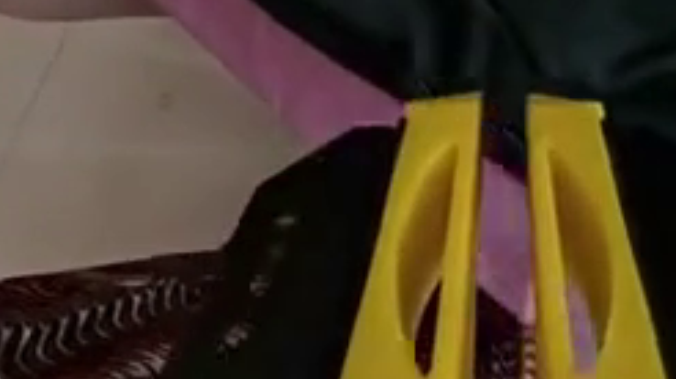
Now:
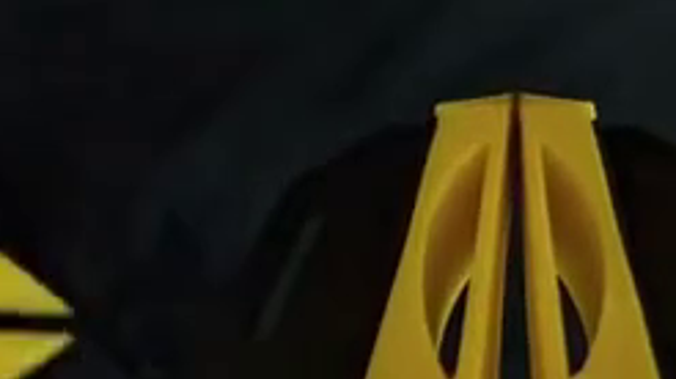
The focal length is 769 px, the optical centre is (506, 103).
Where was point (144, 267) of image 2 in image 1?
out of view
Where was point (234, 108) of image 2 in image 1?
out of view
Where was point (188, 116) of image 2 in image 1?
out of view
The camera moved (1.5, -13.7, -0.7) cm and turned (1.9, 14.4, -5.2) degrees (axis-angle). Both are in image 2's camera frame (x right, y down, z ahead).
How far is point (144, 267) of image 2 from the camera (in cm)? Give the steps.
Same point in image 1: out of view, so can't triangulate
Depth by eye ≈ 20.7 cm
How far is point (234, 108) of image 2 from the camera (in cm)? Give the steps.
Same point in image 1: out of view, so can't triangulate
Depth by eye ≈ 21.2 cm
